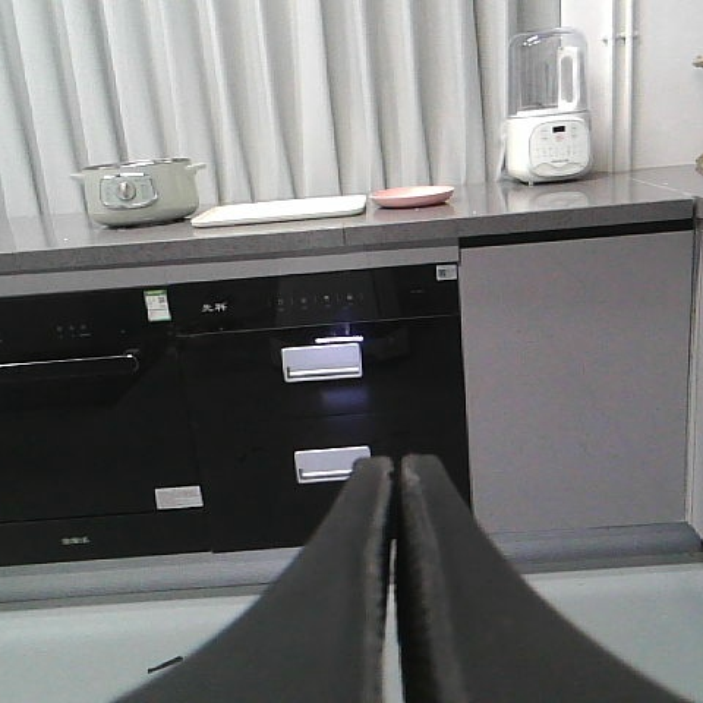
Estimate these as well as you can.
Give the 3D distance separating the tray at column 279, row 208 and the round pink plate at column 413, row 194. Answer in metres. About 0.330m
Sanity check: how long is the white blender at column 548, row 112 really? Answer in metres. About 0.372m
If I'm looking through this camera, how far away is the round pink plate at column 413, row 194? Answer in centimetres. About 165.4cm
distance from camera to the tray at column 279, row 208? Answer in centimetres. About 173.4cm
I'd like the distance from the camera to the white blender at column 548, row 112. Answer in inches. About 70.9in
